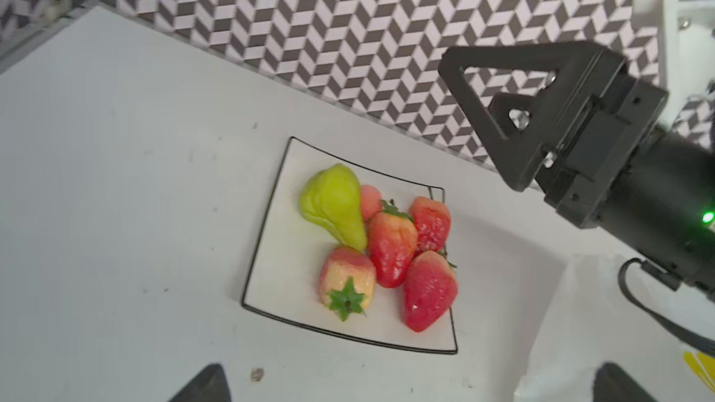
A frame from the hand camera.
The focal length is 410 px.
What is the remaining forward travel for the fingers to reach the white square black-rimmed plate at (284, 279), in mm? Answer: 258 mm
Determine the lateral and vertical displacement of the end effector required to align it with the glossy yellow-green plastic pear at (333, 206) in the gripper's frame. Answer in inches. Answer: Left by 2.6 in, down by 6.8 in
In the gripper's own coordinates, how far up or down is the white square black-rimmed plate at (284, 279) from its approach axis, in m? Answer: Down by 0.216 m
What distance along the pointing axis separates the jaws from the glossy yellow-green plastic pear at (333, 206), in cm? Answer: 31.3 cm
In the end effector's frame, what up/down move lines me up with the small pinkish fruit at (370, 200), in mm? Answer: Down by 189 mm
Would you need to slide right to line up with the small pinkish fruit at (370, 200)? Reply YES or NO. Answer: NO
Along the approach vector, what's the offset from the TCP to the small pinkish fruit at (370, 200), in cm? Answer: 34.9 cm
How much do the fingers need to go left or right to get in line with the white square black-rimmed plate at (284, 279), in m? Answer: Left by 0.111 m
